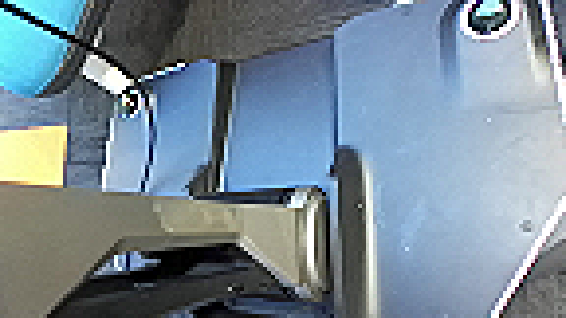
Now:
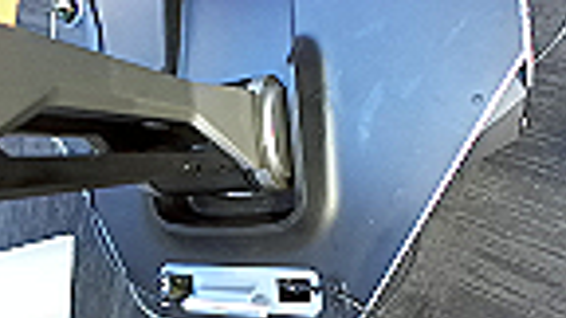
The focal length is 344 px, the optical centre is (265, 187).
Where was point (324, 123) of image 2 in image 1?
[364, 234]
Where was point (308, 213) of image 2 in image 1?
out of view
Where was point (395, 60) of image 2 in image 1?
[438, 180]
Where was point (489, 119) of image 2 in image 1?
[540, 250]
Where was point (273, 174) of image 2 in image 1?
[312, 289]
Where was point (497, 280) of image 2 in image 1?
out of view
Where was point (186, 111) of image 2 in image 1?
[234, 234]
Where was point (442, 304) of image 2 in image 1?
out of view
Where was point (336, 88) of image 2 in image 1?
[376, 201]
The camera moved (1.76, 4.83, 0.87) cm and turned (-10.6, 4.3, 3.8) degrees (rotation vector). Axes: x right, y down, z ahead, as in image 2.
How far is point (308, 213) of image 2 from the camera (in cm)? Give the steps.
Same point in image 1: out of view, so can't triangulate
Estimated depth: about 39.9 cm
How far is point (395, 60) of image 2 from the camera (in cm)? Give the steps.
Same point in image 1: (438, 180)
Lens distortion: small
With the camera's turn undone = (438, 180) rotated by (10.6, -4.3, -3.8) degrees = (407, 106)
Parallax in y = 106 - 60 = 46 px
Pixels from centre = 106 - 187 = -81 px
Depth = (focal length * move down - pixels from centre * move ahead) / parallax = (344 * 4.83 - (-81) * 0.87) / 46 = (1661.52 - (-70.47)) / 46 = 1731.99 / 46 = 37.7 cm
